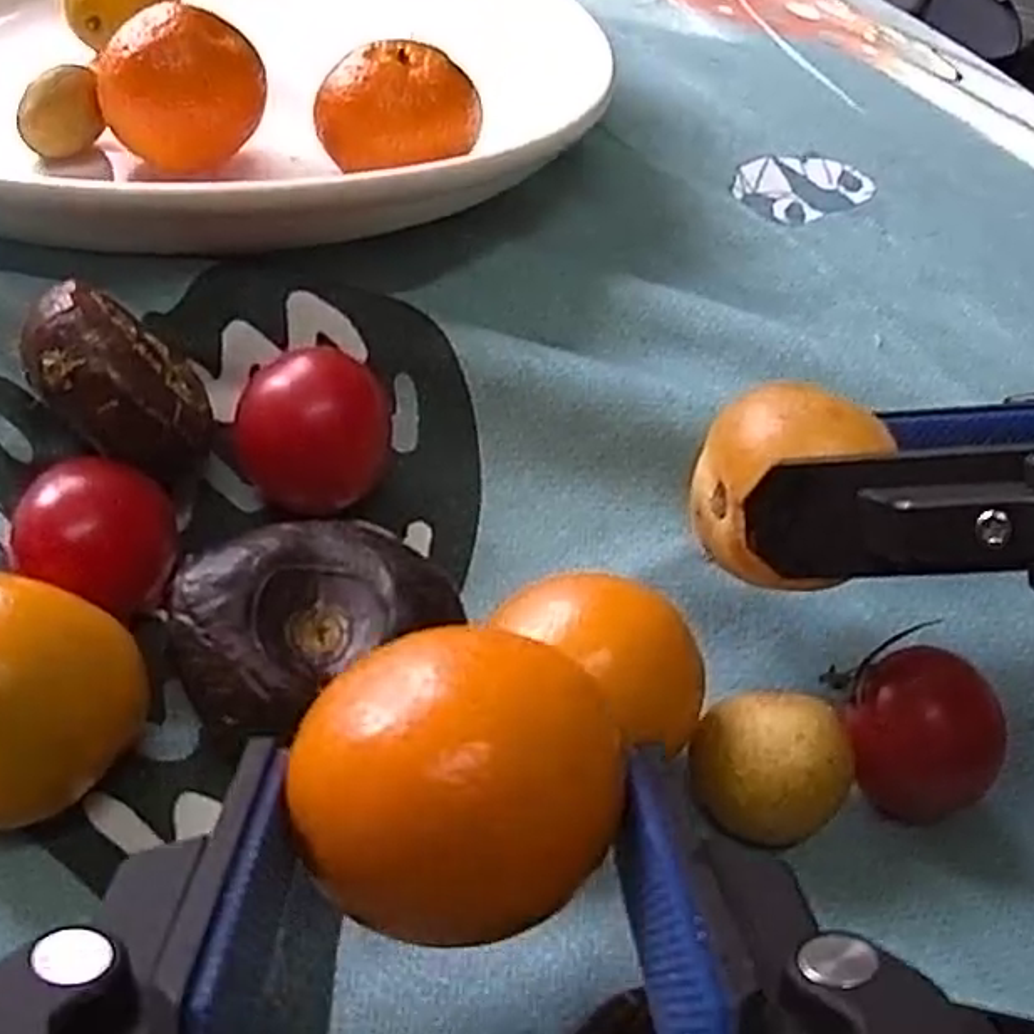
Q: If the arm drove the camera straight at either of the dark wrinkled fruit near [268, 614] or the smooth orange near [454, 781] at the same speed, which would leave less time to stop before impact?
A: The smooth orange
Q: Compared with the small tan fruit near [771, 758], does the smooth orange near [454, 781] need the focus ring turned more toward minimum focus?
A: Yes
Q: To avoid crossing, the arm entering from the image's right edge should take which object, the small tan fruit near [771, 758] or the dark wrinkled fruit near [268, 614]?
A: The small tan fruit
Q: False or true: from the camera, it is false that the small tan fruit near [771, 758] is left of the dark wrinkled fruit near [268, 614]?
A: True
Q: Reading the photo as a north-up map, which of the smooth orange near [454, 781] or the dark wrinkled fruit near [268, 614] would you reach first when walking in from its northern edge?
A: The dark wrinkled fruit
